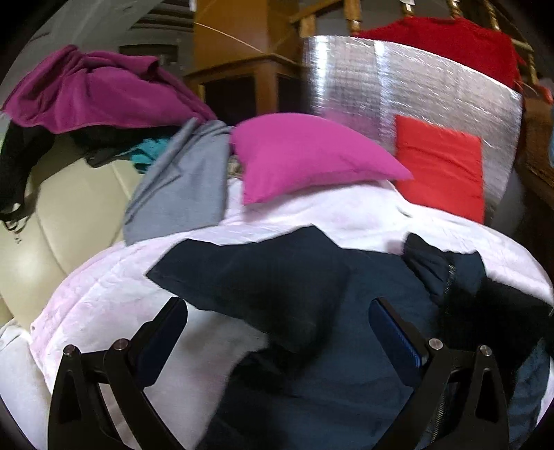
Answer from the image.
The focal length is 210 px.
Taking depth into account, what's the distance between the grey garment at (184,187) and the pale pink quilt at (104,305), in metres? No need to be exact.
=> approx 0.32 m
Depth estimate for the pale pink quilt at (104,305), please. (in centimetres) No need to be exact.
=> 28 cm, roughly.
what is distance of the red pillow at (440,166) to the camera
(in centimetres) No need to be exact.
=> 55 cm.
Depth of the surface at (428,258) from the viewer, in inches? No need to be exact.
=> I'd estimate 10 in.
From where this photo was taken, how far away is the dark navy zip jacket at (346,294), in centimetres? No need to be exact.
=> It's 22 cm away.
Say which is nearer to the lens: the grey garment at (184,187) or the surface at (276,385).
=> The surface at (276,385), I think.
